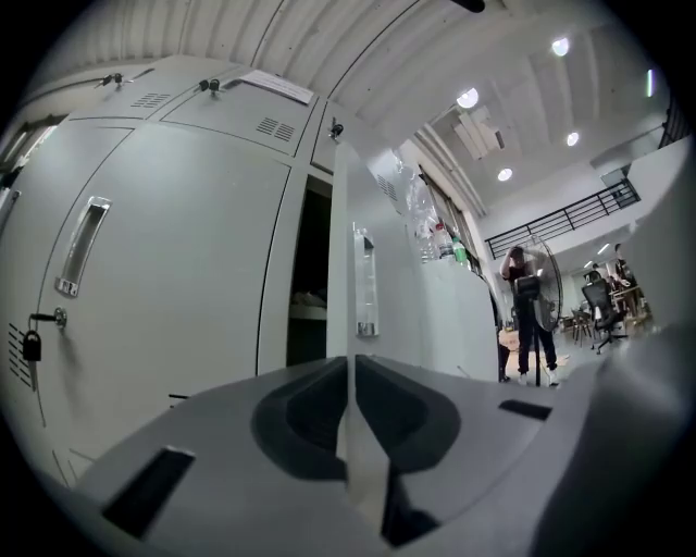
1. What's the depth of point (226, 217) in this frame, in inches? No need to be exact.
6in
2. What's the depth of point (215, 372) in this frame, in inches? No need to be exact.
4in
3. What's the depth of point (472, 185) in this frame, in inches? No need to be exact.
150in
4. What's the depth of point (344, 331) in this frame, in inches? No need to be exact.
5in
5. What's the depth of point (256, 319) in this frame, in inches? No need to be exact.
6in
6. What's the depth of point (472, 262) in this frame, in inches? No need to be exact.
145in
